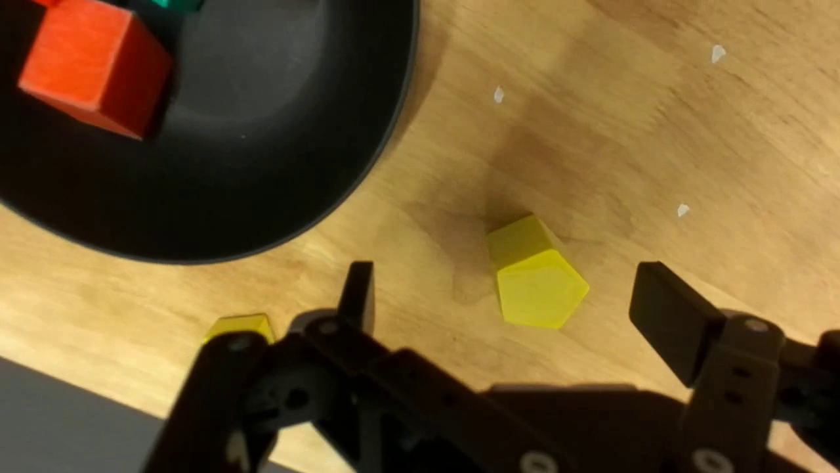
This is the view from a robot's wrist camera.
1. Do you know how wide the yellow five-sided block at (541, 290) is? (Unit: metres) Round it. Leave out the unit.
0.03
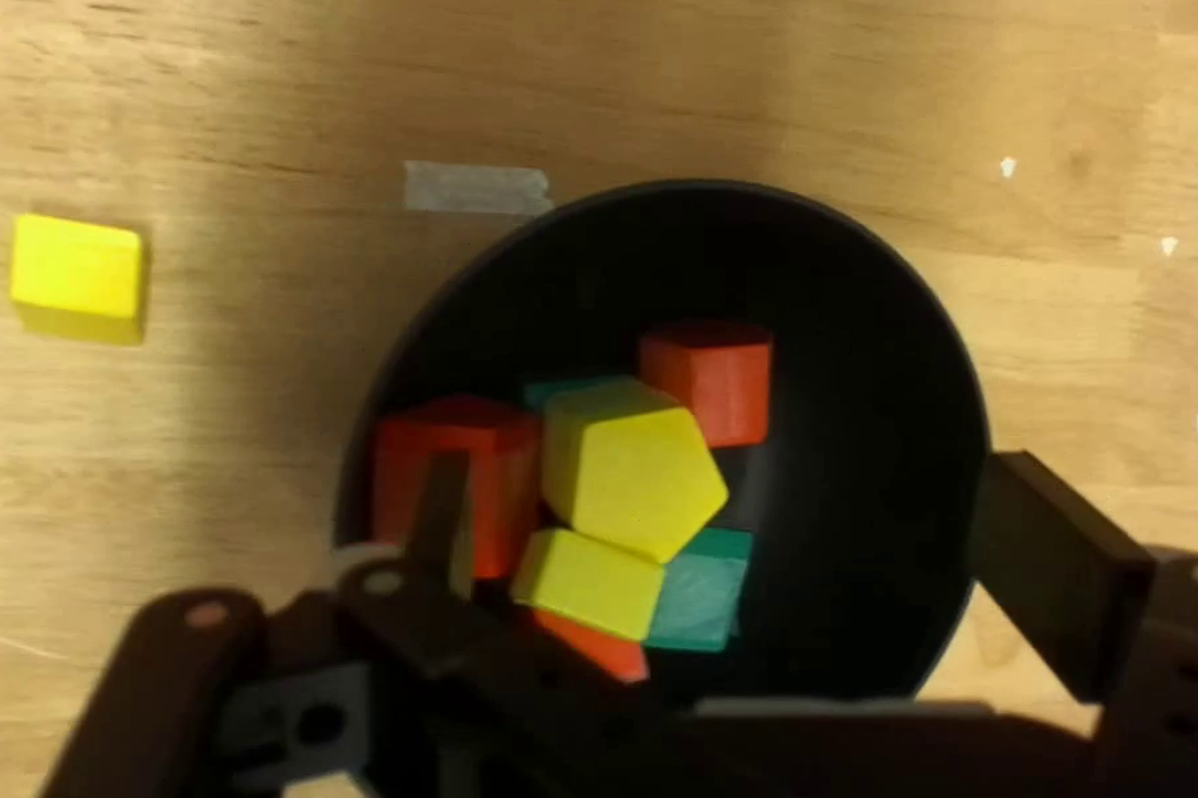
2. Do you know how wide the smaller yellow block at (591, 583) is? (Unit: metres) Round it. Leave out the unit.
0.02
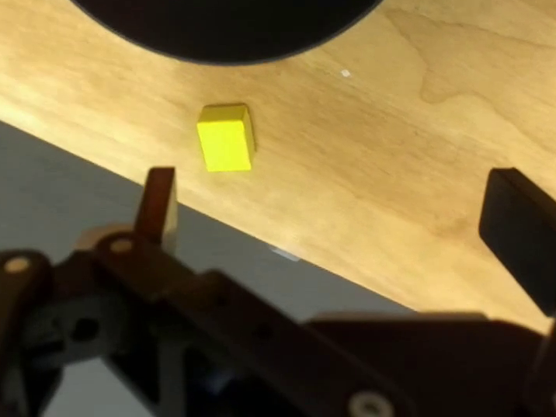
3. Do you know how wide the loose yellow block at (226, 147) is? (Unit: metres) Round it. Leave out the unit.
0.03
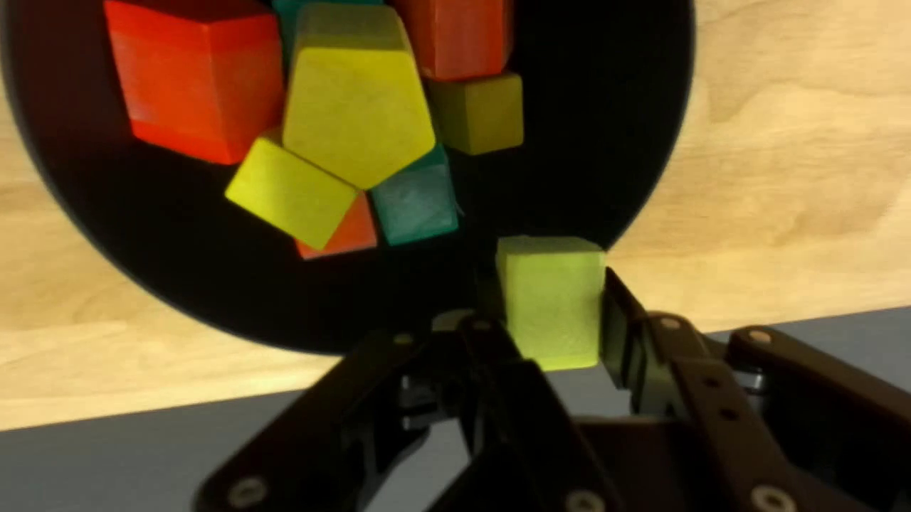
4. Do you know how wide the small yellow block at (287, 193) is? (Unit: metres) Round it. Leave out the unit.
0.02
